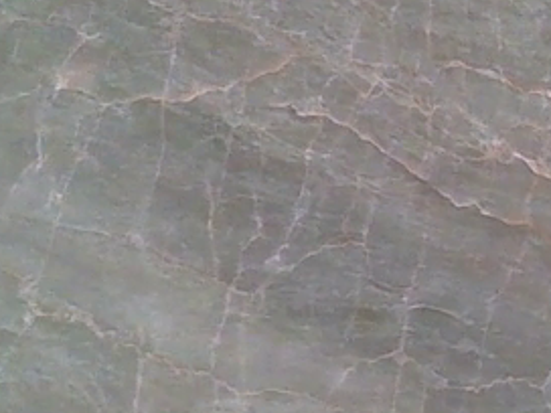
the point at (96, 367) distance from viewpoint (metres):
0.188
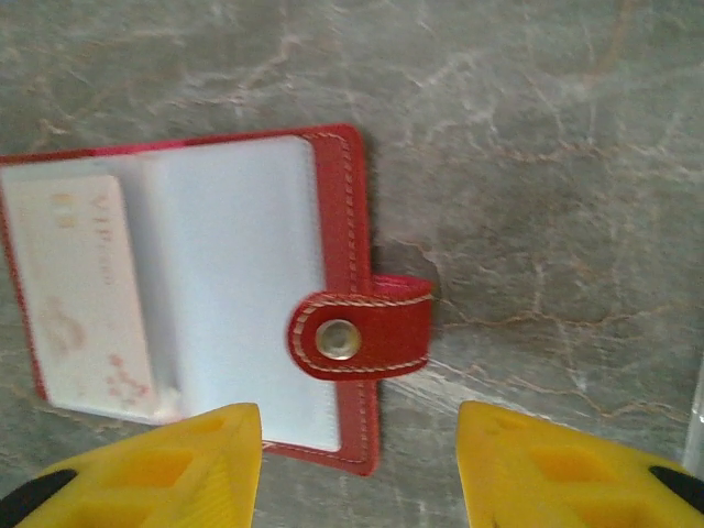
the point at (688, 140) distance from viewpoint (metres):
0.089
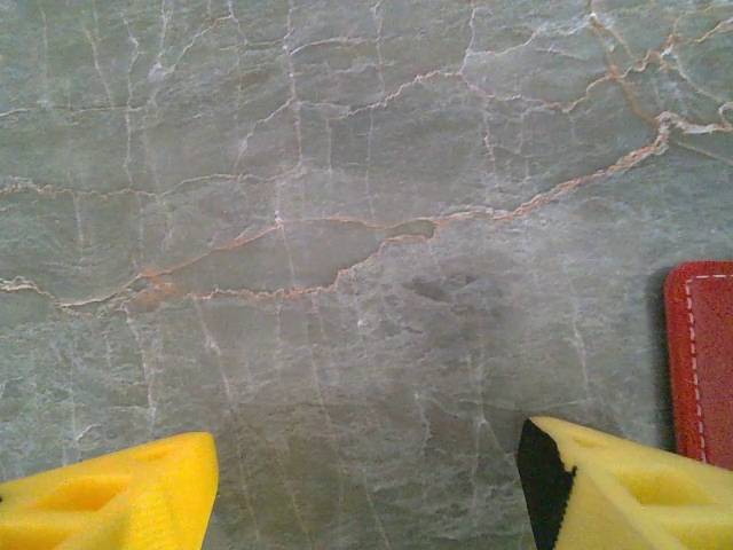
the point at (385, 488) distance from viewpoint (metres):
0.099
